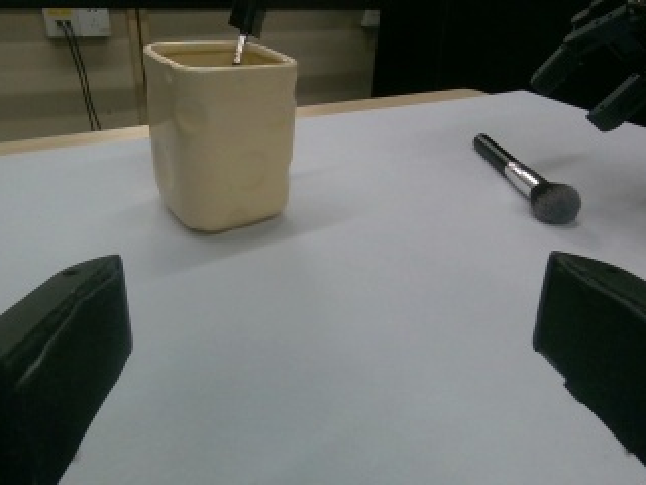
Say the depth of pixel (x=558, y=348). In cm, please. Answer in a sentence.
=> Looking through the camera, pixel (x=558, y=348) is about 9.0 cm away.
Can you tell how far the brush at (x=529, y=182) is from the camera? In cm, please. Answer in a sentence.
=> The distance between the lens and the brush at (x=529, y=182) is 38.3 cm.
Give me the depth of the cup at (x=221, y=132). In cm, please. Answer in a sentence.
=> The distance from the camera to the cup at (x=221, y=132) comes out to 25.4 cm.
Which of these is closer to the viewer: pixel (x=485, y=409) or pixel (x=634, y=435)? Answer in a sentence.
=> Comparing pixel (x=485, y=409) and pixel (x=634, y=435), the smaller distance from the camera belongs to pixel (x=634, y=435).
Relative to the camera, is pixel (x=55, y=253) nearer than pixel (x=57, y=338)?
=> no
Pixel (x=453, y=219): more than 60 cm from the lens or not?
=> no
